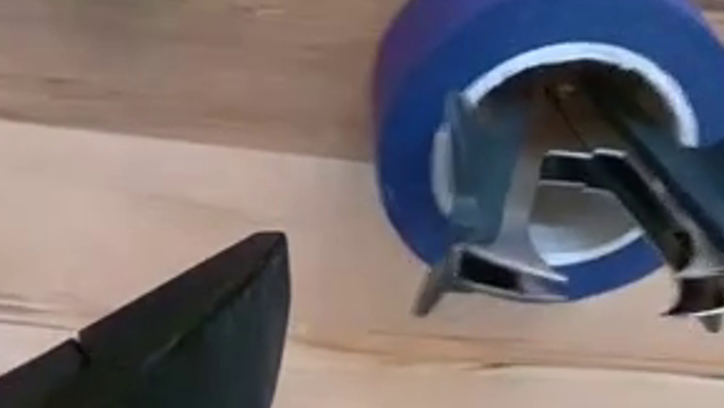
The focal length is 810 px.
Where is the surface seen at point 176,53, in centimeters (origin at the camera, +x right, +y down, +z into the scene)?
(-3.2, -2.7, 14.6)

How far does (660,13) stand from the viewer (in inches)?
4.59

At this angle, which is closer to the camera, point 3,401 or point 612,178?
point 3,401

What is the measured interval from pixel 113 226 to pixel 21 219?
0.017 metres

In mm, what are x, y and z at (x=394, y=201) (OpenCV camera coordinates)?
(6, -1, 135)

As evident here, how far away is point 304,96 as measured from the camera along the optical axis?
151 mm

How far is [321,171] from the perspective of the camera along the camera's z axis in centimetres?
16.1

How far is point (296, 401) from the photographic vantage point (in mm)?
202

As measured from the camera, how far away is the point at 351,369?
0.195m

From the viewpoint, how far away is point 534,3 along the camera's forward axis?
11.5 cm

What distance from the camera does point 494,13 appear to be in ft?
0.380

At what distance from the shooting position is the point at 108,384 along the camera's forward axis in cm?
7.0

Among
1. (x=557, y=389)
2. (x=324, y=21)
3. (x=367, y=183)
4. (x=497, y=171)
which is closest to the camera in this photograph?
(x=497, y=171)

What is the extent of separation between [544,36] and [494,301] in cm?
8.1

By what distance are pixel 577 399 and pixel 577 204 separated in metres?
0.083

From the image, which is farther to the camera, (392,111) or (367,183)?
(367,183)

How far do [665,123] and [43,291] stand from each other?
0.429 feet

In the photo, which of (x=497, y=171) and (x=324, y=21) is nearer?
(x=497, y=171)

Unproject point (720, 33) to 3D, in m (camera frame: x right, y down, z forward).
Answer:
(0.066, -0.031, 0.141)

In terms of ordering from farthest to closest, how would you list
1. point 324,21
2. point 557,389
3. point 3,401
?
point 557,389 > point 324,21 > point 3,401

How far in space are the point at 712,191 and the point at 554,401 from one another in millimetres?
100

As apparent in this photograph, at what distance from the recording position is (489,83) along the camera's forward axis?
120 millimetres

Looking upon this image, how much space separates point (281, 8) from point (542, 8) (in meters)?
0.048
